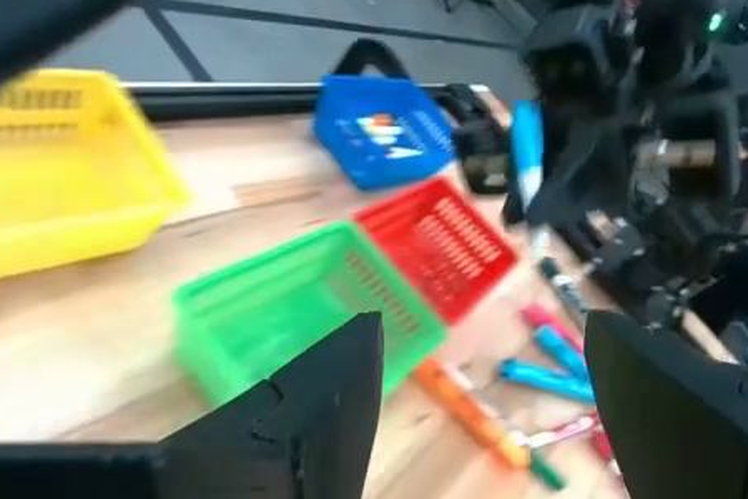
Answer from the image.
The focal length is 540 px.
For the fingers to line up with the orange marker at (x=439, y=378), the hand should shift 1.2cm left.
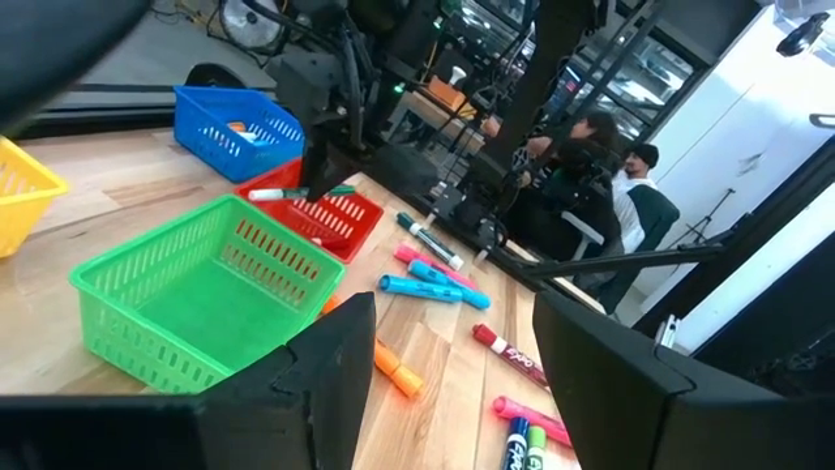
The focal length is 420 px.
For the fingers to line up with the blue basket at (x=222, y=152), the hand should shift 22.2cm left.
